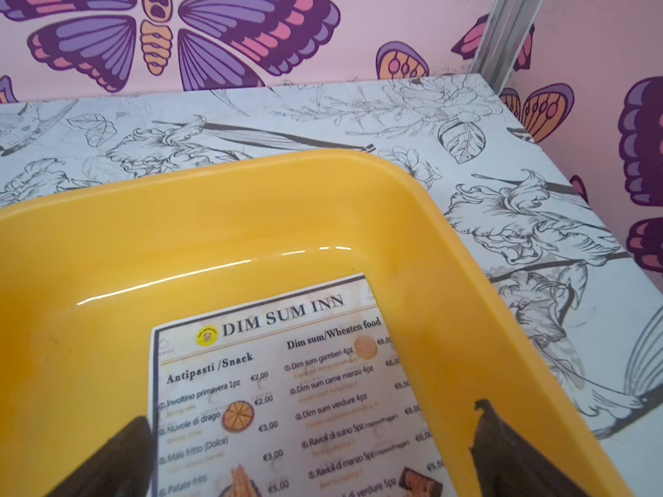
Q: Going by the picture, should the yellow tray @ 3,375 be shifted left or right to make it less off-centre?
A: right
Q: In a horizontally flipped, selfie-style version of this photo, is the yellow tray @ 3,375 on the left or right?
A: right
